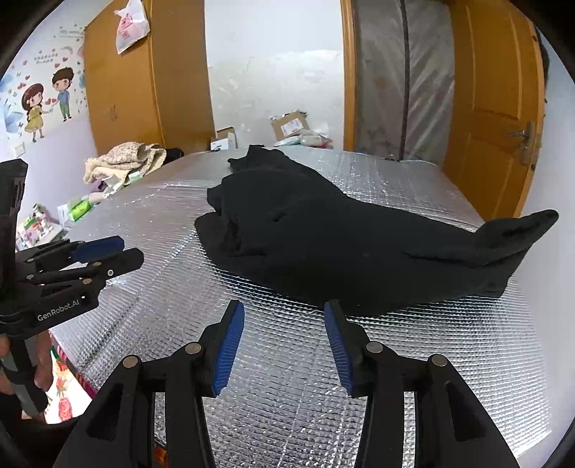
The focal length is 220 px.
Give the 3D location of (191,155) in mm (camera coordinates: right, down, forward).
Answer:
(-359, -347, 735)

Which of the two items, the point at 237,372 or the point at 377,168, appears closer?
the point at 237,372

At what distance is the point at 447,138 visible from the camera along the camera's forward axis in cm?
121.9

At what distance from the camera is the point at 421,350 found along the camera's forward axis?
162 mm

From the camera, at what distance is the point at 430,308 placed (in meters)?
0.194

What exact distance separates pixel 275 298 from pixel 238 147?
5.099 feet

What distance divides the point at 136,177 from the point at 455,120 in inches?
76.91

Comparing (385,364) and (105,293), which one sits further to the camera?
(105,293)

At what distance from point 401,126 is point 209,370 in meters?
1.795

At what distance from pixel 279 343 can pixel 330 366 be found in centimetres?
5.0

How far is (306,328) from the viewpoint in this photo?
0.193 m

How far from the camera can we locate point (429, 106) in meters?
1.128

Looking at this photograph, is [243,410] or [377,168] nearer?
[243,410]

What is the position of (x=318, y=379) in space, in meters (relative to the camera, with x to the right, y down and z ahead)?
(0.025, 0.105, 0.153)

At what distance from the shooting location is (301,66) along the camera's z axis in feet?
3.426

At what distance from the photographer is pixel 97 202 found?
0.808 meters

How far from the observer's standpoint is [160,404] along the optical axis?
0.123 m

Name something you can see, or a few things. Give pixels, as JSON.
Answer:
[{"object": "black garment", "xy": [323, 234]}]
